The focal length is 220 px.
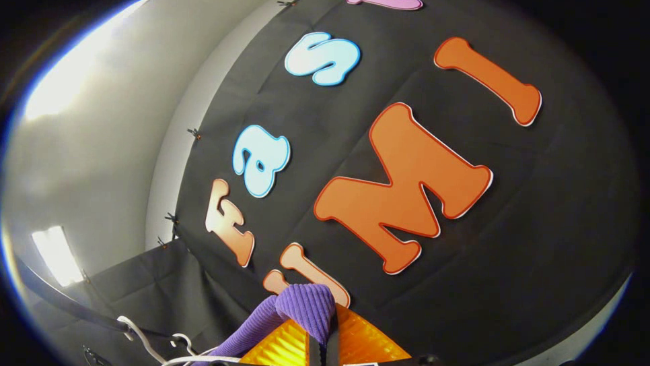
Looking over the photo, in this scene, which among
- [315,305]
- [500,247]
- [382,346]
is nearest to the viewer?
[382,346]

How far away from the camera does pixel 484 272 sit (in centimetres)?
39.0

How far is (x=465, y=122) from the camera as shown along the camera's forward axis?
39.4 cm

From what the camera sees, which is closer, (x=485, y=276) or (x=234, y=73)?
(x=485, y=276)

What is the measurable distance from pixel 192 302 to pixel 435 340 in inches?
41.71

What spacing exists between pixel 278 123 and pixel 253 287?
0.721 meters

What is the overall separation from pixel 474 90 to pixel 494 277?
0.524 m

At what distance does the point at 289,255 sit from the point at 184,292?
0.677 m

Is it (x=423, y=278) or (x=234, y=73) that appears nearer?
(x=423, y=278)

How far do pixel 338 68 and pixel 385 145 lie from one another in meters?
0.289

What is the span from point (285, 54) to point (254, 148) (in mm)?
400

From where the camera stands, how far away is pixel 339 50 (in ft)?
1.700

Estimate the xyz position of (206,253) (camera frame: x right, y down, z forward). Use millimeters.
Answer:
(-596, 382, 897)

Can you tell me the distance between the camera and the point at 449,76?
39.3 centimetres

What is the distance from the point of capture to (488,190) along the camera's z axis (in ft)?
1.256

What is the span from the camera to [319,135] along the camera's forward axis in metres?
0.570

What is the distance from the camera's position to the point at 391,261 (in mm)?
500

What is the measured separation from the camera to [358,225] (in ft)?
1.754

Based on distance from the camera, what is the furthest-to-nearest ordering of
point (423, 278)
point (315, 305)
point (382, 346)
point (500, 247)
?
point (423, 278) > point (500, 247) > point (315, 305) > point (382, 346)

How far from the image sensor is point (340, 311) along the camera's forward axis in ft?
0.366

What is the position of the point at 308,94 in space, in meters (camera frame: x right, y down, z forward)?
(-0.046, -0.298, 0.581)

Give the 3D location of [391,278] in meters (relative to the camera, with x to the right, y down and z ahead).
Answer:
(0.182, 0.283, 0.503)
